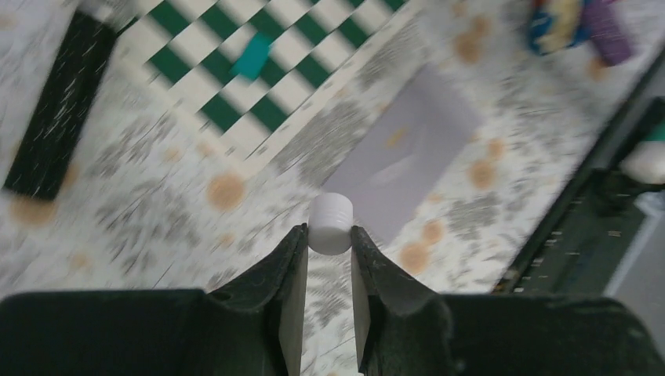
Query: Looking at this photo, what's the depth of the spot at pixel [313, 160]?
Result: 39.7 cm
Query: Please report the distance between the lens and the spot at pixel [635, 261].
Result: 50.0 cm
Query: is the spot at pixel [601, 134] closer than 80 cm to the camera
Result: Yes
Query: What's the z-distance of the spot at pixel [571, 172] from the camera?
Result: 48.5 cm
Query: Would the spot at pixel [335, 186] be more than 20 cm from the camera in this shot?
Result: Yes
